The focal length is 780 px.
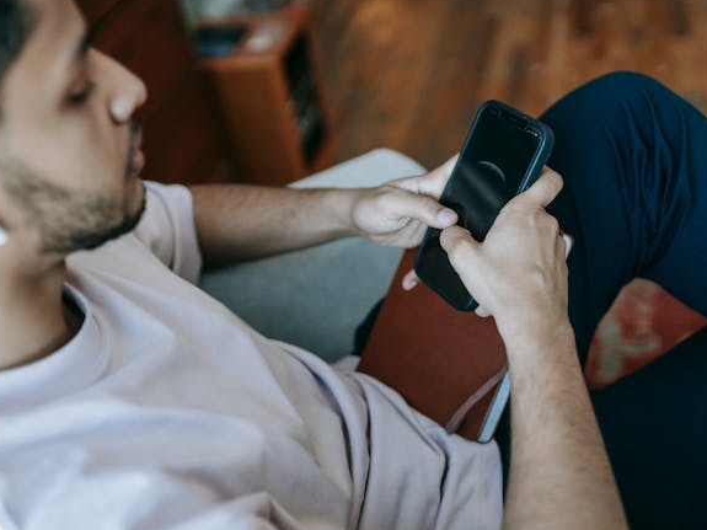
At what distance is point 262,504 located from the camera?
647 millimetres

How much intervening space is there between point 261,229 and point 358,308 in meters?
0.18

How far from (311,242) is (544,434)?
503mm

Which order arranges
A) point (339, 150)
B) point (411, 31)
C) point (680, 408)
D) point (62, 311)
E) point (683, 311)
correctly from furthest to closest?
point (411, 31) → point (339, 150) → point (683, 311) → point (680, 408) → point (62, 311)

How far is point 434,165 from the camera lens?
2.17 meters

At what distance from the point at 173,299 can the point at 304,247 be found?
32cm

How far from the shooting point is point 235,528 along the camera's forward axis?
0.58 metres

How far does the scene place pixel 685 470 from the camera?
0.86 m

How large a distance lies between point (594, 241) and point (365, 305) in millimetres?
339

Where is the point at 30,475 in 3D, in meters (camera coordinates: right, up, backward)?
(-0.24, -0.16, -0.58)

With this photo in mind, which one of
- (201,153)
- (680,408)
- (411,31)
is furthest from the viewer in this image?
(411,31)

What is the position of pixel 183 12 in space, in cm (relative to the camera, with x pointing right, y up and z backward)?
(-43, 63, -195)

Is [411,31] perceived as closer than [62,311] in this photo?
No

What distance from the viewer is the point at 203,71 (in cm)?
202

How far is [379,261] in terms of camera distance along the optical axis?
1.15 metres

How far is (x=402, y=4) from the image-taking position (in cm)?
315

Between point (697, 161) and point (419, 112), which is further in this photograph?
point (419, 112)

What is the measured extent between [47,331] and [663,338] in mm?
1248

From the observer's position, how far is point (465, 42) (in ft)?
9.03

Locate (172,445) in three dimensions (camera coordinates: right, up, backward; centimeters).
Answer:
(-15, -15, -67)

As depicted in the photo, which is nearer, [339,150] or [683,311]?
[683,311]

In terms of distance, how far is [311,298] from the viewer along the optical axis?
113 centimetres

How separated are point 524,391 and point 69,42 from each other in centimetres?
50
